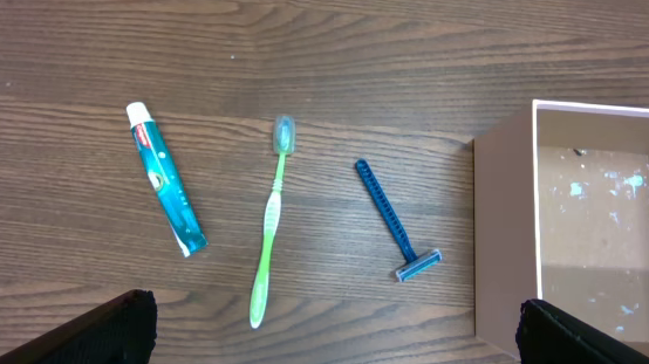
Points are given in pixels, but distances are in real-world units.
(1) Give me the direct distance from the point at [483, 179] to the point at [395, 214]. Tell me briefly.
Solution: Around 3.3 inches.
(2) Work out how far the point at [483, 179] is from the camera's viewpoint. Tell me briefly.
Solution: 13.3 inches.
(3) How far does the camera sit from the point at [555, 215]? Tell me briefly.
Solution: Close to 14.0 inches.
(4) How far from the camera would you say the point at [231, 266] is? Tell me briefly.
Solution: Roughly 13.3 inches.
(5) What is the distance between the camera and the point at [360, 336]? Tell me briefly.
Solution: 13.1 inches or so.
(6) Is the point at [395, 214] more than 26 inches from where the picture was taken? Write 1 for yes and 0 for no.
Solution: 0
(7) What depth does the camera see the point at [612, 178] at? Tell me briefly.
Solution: Roughly 14.3 inches from the viewpoint.
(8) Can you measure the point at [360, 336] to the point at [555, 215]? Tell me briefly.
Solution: ~8.5 inches
